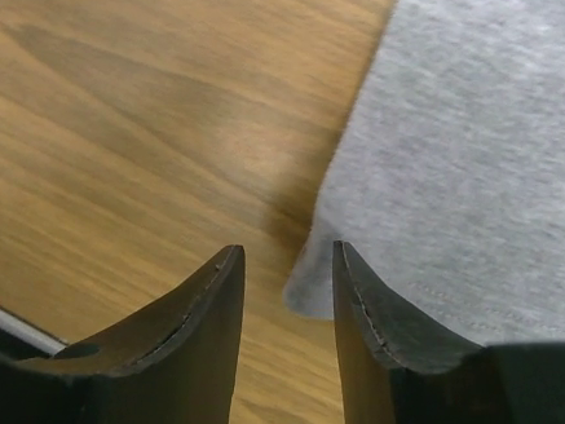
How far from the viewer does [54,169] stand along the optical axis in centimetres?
18.1

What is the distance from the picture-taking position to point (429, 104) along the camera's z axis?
14.6cm

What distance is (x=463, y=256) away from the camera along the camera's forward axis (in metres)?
0.159

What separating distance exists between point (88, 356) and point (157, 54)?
0.365 ft

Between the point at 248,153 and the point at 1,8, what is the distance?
93 mm

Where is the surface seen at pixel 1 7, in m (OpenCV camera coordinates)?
(-0.091, -0.066, 0.165)

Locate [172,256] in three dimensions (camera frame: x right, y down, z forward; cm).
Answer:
(-3.9, 1.6, 18.3)

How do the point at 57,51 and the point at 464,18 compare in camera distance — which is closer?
the point at 464,18

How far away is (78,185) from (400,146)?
111 mm

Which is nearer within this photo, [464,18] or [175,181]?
[464,18]

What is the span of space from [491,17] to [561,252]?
7.3 centimetres

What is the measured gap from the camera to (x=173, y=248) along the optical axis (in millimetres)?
182

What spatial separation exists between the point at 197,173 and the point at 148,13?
0.171ft

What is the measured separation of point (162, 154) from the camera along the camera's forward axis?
17.1 centimetres

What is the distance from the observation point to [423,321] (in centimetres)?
8.9

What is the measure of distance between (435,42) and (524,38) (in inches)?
0.94

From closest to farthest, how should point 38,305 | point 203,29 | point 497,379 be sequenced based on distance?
point 497,379, point 203,29, point 38,305

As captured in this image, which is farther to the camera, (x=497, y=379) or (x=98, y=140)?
(x=98, y=140)

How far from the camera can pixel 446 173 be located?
0.151 meters

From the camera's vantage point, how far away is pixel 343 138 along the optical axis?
0.505 feet

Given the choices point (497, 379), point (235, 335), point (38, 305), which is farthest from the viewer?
point (38, 305)

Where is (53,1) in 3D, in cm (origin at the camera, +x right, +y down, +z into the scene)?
(-7.2, -6.6, 16.1)

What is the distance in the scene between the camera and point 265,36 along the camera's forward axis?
5.93 inches
